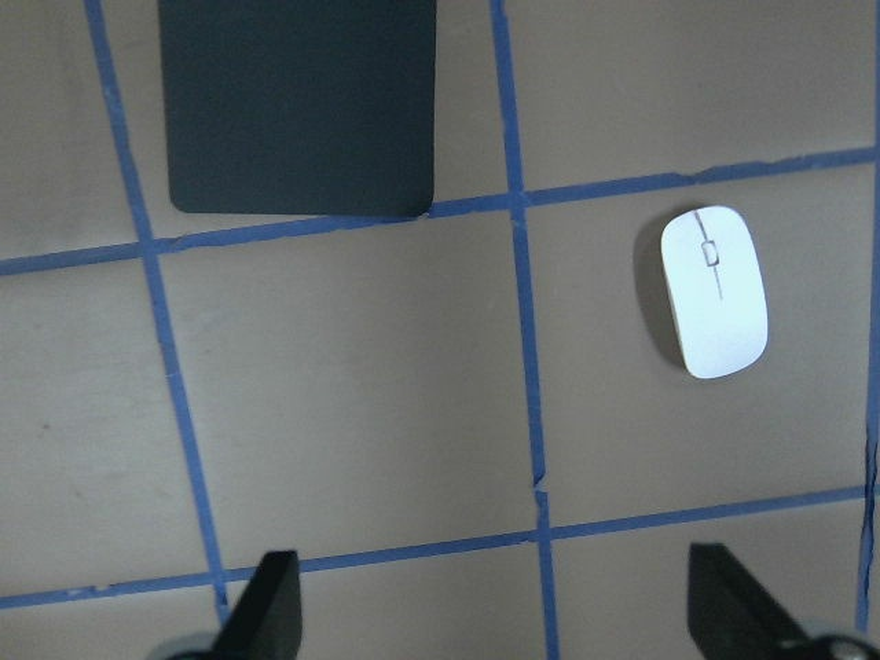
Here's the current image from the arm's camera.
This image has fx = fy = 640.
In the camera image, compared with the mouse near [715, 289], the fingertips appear lower.
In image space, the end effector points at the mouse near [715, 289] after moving up.
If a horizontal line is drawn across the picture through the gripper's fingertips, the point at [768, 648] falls below it.
